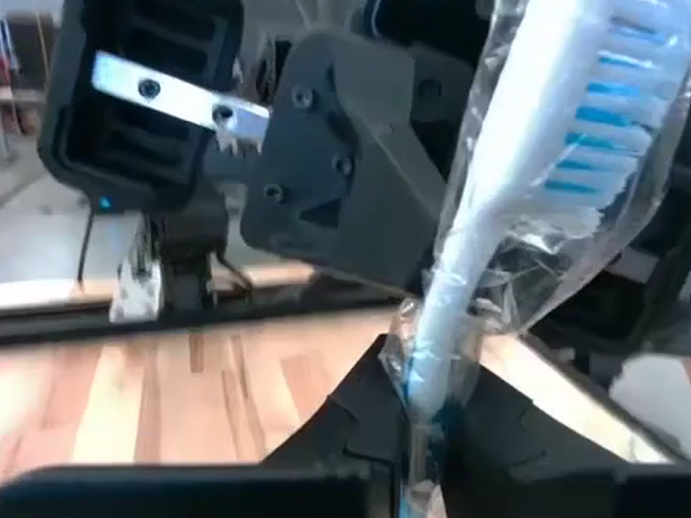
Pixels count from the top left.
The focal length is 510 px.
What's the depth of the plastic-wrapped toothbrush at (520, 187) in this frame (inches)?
Roughly 3.0 inches.

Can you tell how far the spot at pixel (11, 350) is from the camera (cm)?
The camera is 51.5 centimeters from the spot at pixel (11, 350).

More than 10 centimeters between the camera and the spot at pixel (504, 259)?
no

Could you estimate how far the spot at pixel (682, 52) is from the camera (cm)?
I'd estimate 6.9 centimeters.

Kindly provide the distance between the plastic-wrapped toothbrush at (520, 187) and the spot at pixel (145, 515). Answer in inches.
2.5 inches or so.

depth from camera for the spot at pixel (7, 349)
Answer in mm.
The camera is 514 millimeters from the spot at pixel (7, 349).

